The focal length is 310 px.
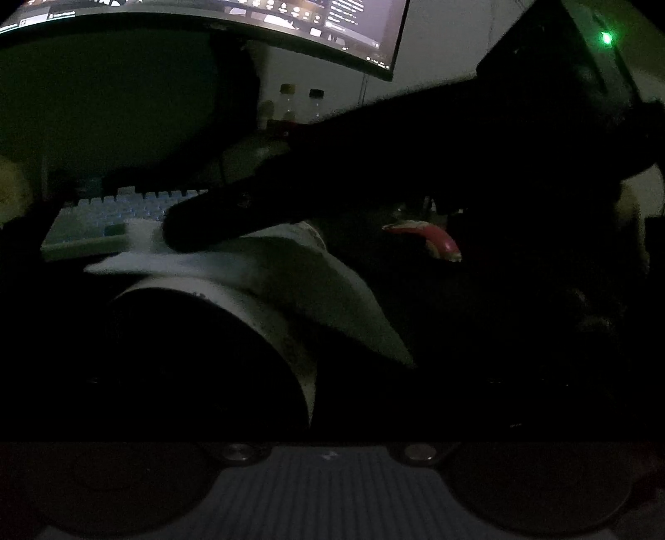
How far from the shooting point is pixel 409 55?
0.642m

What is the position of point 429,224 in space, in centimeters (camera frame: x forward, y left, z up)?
(39.2, -13.9, 7.1)

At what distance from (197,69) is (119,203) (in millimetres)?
313

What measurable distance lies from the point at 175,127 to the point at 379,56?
1.232 feet

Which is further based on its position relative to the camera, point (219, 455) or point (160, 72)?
point (160, 72)

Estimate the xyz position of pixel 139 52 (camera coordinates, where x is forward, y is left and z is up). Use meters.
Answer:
(0.355, 0.330, 0.402)

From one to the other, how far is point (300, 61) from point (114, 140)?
40.7 cm

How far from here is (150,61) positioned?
37.7 cm

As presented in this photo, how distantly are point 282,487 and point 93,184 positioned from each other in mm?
490

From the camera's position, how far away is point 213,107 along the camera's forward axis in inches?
19.15

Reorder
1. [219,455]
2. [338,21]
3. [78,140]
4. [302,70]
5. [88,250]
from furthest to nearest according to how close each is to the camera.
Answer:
[302,70], [78,140], [338,21], [88,250], [219,455]

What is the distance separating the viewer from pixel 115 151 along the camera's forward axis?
16.72 inches

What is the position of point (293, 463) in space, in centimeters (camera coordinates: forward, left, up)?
(5.9, 0.7, -4.1)

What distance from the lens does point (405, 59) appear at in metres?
0.644

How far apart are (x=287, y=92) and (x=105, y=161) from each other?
0.372 meters

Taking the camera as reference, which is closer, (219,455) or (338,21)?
(219,455)

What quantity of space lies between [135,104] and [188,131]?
122 millimetres

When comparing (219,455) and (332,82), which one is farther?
(332,82)

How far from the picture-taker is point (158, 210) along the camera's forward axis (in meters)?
0.321

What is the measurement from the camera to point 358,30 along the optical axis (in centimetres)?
32.7

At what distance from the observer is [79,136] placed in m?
0.369

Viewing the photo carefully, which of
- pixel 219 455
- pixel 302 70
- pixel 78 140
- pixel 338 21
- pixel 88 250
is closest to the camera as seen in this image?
pixel 219 455

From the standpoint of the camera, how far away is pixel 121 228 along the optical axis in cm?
26.8
